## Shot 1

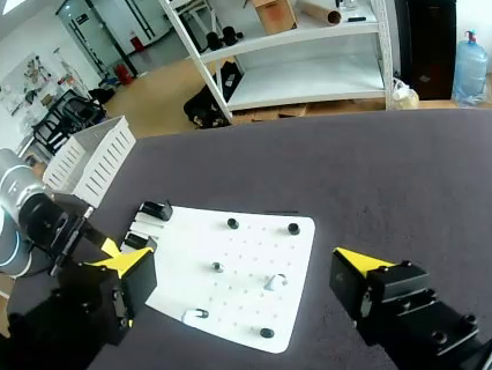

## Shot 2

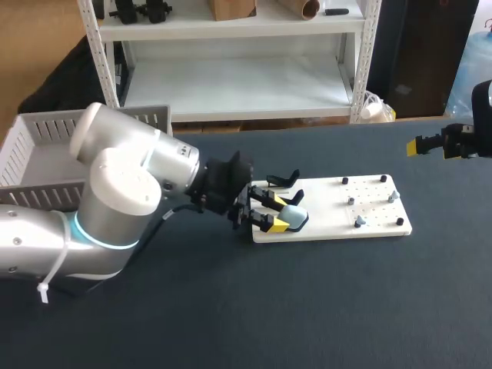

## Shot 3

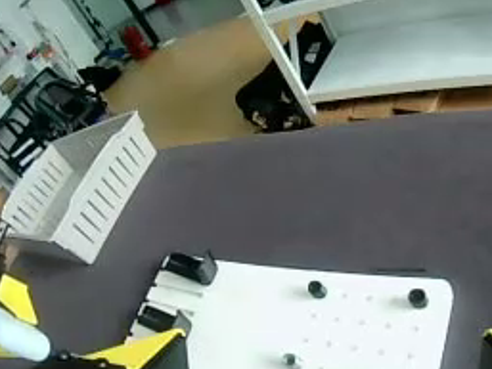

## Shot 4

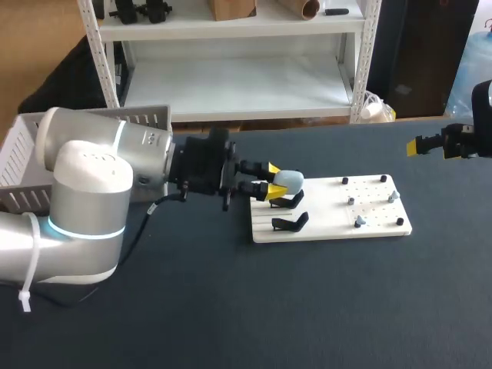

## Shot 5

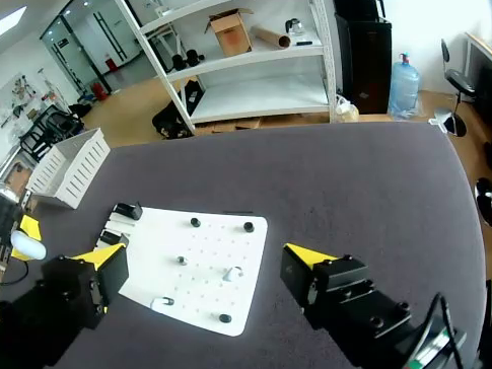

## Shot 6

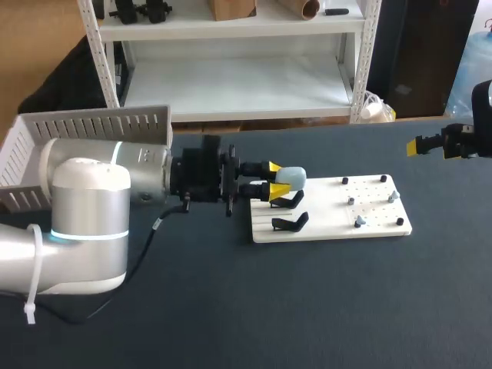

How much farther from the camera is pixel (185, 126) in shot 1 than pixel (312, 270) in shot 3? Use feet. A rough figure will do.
6
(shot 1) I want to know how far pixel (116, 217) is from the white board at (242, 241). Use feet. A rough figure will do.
1
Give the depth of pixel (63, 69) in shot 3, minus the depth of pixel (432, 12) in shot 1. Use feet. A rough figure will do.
12
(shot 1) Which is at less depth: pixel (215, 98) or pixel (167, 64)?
pixel (215, 98)
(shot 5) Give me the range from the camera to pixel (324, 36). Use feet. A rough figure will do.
3
